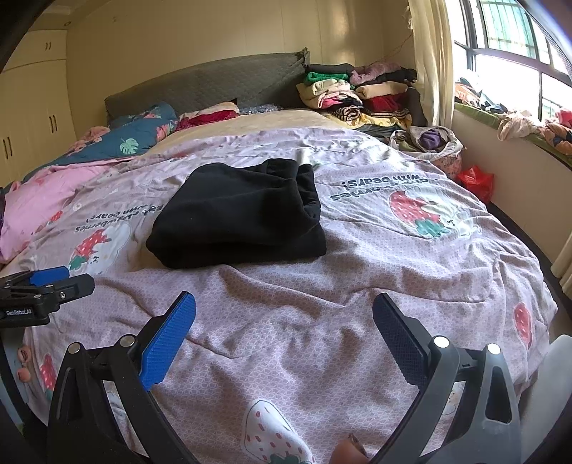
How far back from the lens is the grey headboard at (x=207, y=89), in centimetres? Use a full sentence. The grey headboard at (x=207, y=89) appears at a camera distance of 161.4 centimetres.
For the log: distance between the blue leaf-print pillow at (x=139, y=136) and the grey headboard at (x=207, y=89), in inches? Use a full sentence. As the crow flies, the blue leaf-print pillow at (x=139, y=136) to the grey headboard at (x=207, y=89) is 41.5 inches.
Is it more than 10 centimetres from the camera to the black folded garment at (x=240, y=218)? yep
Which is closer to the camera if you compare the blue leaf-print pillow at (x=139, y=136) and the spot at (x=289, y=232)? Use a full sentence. Looking at the blue leaf-print pillow at (x=139, y=136) and the spot at (x=289, y=232), the camera sits closer to the spot at (x=289, y=232).
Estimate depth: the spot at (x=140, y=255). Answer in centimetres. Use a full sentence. From where the picture was taken, the spot at (x=140, y=255) is about 25.5 centimetres away.
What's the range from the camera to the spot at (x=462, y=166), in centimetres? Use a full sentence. From the viewpoint of this photo, the spot at (x=462, y=166) is 110.5 centimetres away.
